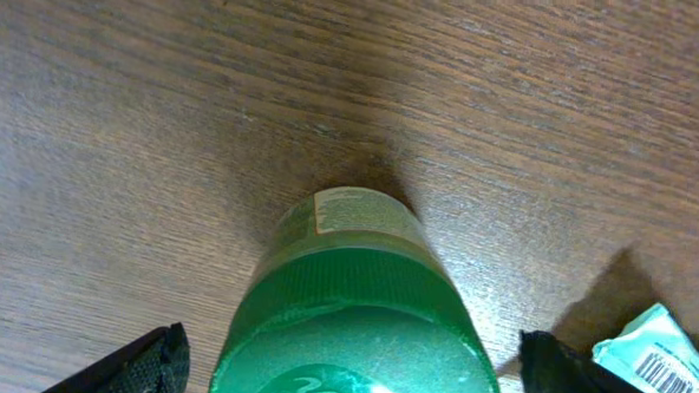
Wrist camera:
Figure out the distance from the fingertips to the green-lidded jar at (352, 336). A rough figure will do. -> 1 in
